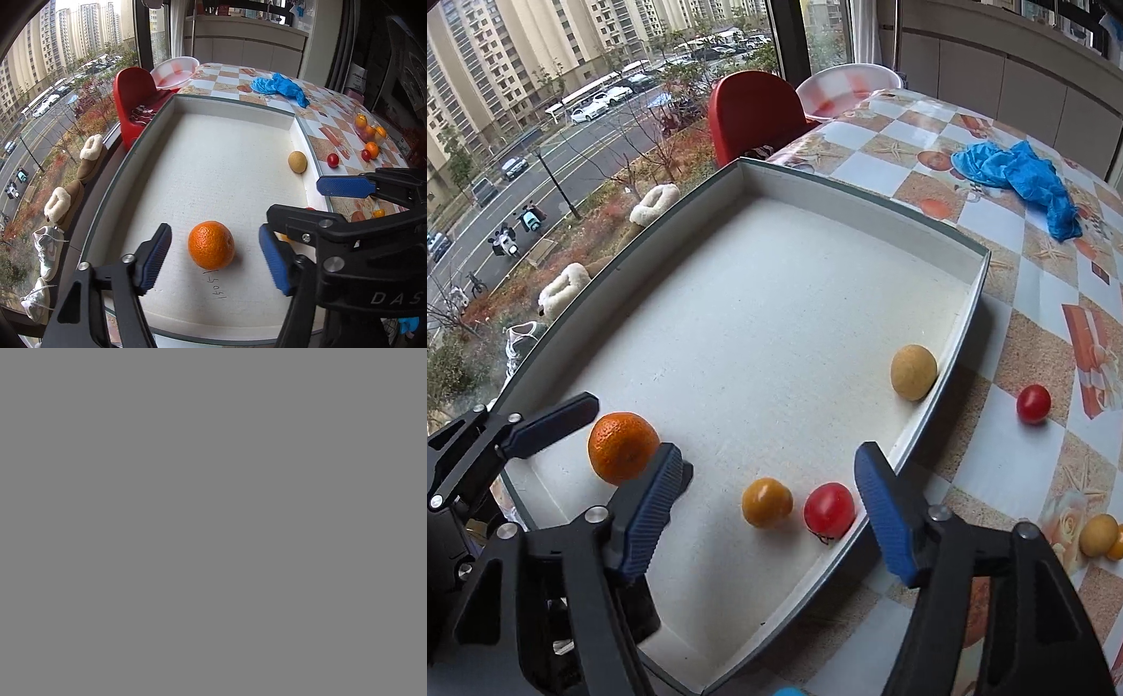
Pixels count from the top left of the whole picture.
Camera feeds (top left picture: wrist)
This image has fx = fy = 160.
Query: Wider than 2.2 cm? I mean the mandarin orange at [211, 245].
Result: yes
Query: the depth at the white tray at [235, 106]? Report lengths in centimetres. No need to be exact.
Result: 24
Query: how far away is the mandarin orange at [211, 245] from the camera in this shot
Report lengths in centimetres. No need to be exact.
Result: 10
